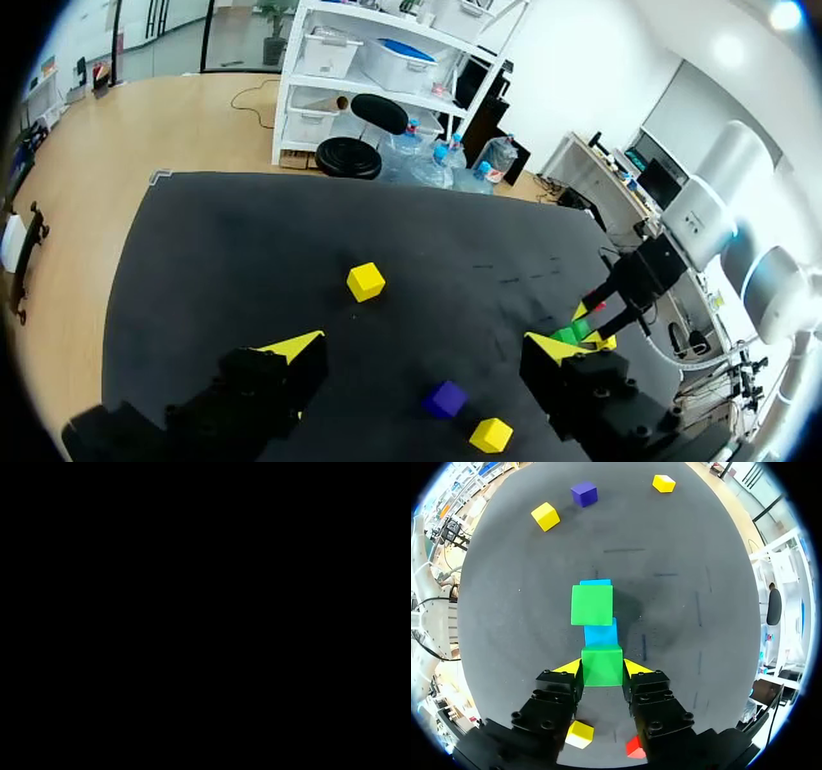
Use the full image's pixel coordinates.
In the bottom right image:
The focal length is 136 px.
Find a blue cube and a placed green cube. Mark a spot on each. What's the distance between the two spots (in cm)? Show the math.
Blue cube: at (600, 633), depth ≈ 12.5 cm
Placed green cube: at (592, 604), depth ≈ 9.7 cm
Difference in the image plane ≈ 2.6 cm
Depth difference = 12.5 - 9.7 = 2.8 cm
Distance = √(difference in the image plane² + depth difference²) = √(2.6² + 2.8²) = 3.8 cm
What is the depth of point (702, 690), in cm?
14.3
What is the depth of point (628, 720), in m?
0.143
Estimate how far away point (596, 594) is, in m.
0.097
